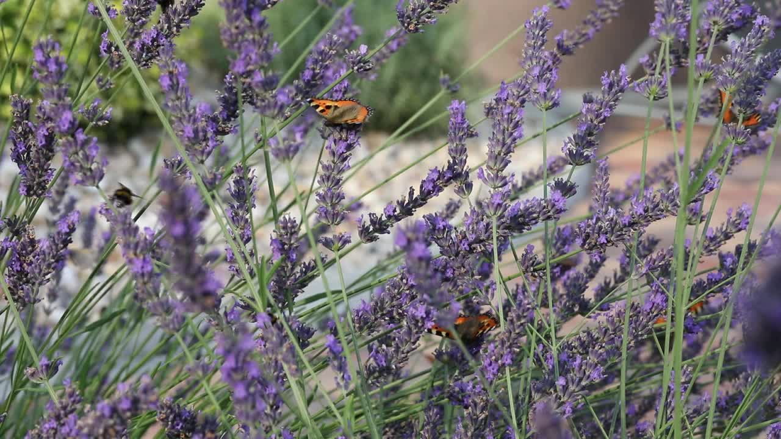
Determine the length of the sunlit lavender sprig located at (187, 244). A rough figure will do.
Roughly 7 cm.
Which has the lower depth value, the sunlit lavender sprig located at (187, 244) or the small tortoiseshell butterfly located at (467, 327)?
I'd say the sunlit lavender sprig.
Could you tell me how far apart the sunlit lavender sprig located at (187, 244) and the small tortoiseshell butterfly located at (467, 327) really are? A rough figure will do.
I get 27 cm.
Need to know how long the small tortoiseshell butterfly located at (467, 327) is before moving on. A rough figure will do.
My estimate is 5 cm.
